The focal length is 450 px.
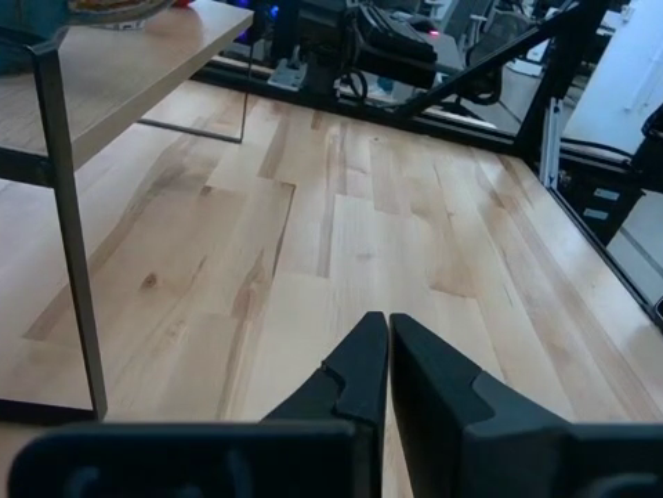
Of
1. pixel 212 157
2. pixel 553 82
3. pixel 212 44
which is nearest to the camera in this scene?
pixel 212 44

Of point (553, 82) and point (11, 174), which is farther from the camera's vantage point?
point (553, 82)

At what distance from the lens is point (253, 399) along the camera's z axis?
0.27 meters

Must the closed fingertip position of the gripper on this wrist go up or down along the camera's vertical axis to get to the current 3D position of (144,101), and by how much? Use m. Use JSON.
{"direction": "up", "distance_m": 0.093}

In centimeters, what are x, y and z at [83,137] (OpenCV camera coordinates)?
(-9.4, -4.2, 17.3)

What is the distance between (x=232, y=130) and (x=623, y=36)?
11.617 feet

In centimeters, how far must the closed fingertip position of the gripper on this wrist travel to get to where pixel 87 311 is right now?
14.8

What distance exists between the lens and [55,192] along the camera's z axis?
0.519 ft

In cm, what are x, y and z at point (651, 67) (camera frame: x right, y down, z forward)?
(223.6, -127.0, 302.8)

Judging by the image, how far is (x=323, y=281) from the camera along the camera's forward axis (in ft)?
1.27

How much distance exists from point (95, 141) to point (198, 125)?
43.6 centimetres

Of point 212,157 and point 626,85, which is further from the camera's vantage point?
point 626,85

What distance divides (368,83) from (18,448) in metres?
0.76

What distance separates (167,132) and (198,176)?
0.370 feet

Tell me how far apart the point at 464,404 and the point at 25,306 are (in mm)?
315

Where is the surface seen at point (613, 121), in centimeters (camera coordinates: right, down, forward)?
(210.3, -95.1, 323.7)

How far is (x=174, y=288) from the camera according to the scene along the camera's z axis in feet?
1.11

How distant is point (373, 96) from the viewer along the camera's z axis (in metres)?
0.84

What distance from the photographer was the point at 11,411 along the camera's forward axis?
0.761ft

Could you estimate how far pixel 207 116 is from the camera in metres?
0.62

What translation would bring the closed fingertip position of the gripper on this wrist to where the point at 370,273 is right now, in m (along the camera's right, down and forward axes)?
(0.023, 0.002, 0.306)

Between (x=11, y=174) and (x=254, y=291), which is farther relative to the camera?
(x=254, y=291)

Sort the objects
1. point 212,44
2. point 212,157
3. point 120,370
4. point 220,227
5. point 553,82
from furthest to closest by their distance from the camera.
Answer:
point 553,82 > point 212,157 > point 220,227 > point 212,44 > point 120,370

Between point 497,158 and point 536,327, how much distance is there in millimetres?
477

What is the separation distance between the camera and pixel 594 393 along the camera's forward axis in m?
0.35

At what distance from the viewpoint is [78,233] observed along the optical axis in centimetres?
17.4

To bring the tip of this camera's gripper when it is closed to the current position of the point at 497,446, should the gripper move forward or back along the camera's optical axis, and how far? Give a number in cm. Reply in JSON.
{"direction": "back", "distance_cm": 6.2}
